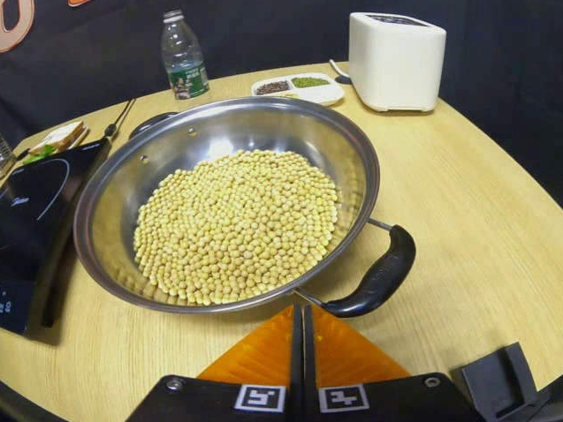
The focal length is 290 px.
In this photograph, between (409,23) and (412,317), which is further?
(409,23)

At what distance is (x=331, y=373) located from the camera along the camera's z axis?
0.281 ft

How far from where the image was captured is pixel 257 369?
0.090 meters

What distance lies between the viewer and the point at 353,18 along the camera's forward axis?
0.373m

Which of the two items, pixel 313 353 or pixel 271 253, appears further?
pixel 271 253

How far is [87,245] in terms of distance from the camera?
7.03 inches

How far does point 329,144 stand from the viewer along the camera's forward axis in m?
0.258

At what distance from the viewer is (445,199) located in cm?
25.2

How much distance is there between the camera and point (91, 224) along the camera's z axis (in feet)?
0.655

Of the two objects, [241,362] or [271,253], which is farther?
[271,253]

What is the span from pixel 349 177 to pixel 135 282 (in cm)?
20.0

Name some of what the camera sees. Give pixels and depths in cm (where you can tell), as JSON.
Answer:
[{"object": "black induction cooktop", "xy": [15, 225]}, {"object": "sandwich", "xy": [56, 139]}, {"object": "water bottle", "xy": [183, 57]}, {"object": "steel pot", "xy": [123, 168], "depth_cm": 25.6}, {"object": "small divided dish", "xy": [298, 88], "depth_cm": 45.0}, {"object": "white toaster", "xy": [397, 61], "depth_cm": 31.4}]

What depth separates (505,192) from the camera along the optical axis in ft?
0.803

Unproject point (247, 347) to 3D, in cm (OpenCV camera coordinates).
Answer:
(-1.5, 6.5, 10.6)

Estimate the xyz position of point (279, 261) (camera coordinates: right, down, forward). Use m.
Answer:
(-0.002, 0.044, 0.213)

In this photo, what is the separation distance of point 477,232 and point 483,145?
0.181 m

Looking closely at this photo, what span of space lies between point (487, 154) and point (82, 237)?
1.485 ft

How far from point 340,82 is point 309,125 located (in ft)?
0.985
